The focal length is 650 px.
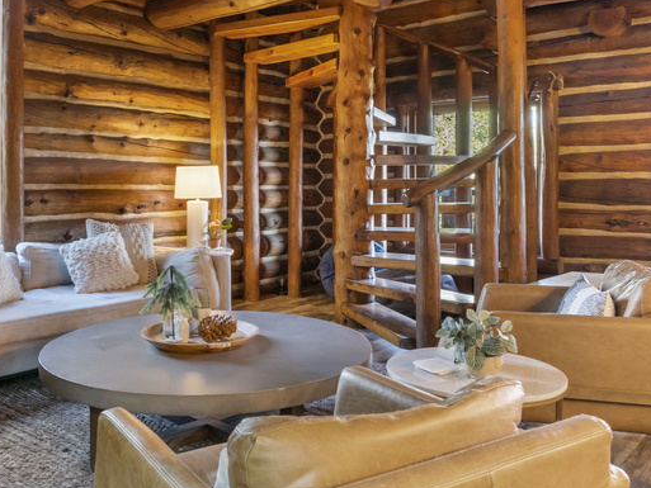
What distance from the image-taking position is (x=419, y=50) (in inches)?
237

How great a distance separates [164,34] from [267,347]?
3.81 m

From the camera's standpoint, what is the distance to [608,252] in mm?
6079

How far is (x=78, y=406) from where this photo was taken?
3350mm

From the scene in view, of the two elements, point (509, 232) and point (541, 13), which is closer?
point (509, 232)

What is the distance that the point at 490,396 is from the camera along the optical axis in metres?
1.34

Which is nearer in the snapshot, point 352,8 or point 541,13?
point 352,8

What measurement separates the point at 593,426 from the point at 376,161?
12.8 ft

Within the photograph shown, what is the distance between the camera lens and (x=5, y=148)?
446 centimetres

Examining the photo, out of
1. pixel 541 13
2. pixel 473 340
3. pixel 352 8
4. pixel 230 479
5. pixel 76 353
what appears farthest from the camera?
pixel 541 13

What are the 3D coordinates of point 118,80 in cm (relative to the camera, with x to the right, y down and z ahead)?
(-177, -140, 532)

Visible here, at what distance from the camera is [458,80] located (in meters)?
6.23

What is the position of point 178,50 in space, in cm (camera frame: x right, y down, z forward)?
(-137, -180, 579)

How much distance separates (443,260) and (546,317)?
2.11m

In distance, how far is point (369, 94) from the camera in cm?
521

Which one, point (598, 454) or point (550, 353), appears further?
point (550, 353)

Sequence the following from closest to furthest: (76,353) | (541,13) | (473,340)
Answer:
(473,340) → (76,353) → (541,13)

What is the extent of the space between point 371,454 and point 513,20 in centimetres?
398

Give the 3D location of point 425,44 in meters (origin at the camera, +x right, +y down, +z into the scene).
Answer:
(0.88, -1.79, 5.84)

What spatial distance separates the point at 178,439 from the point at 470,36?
4.76m

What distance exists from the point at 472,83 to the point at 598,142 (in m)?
1.31

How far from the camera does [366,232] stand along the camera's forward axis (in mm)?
5199

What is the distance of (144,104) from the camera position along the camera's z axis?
5.53 meters
